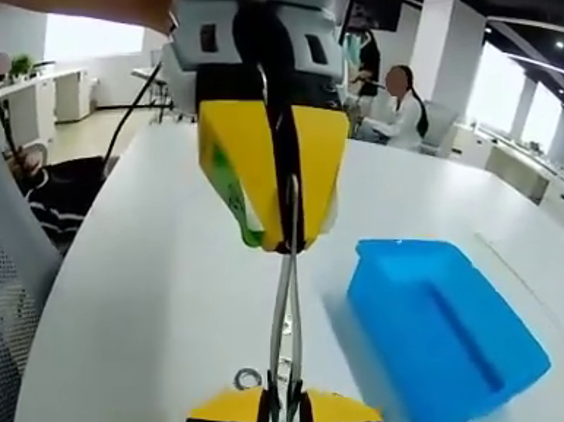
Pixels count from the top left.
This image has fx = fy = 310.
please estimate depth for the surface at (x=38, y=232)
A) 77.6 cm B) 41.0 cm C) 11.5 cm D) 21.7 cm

D

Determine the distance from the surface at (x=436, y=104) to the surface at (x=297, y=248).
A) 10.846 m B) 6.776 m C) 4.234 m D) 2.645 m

D

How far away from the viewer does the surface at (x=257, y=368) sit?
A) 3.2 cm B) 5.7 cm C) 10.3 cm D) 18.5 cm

D

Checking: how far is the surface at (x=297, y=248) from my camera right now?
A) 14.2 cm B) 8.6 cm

B

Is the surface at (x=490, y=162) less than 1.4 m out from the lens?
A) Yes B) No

B

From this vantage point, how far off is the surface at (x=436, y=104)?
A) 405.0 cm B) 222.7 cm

B

